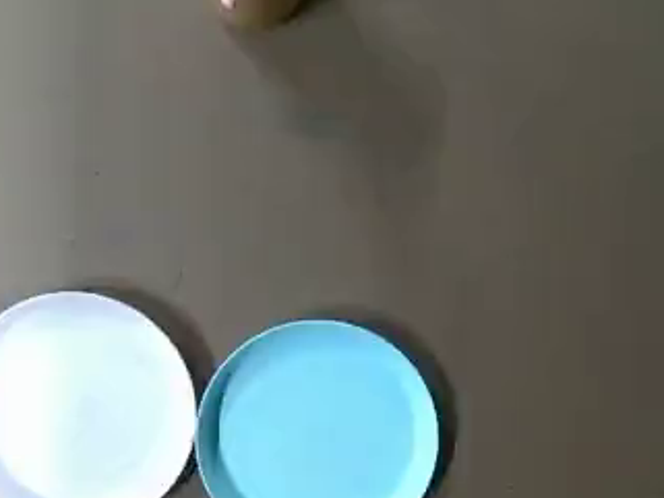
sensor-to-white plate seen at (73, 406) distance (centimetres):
59.3
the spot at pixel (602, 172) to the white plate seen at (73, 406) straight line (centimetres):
43.6
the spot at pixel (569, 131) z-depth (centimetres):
61.8
